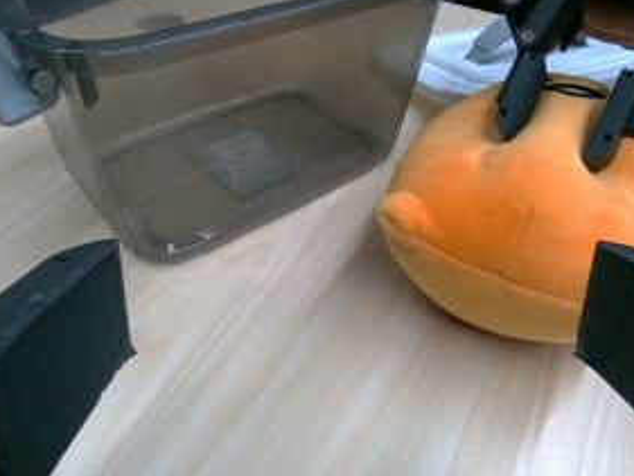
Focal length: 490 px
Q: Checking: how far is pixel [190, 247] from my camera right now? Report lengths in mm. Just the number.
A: 265
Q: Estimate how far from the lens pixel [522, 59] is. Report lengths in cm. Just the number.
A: 22
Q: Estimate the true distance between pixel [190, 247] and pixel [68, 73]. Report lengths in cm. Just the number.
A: 12
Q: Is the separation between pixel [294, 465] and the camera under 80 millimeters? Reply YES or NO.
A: NO
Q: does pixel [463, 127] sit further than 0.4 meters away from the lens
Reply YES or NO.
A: NO
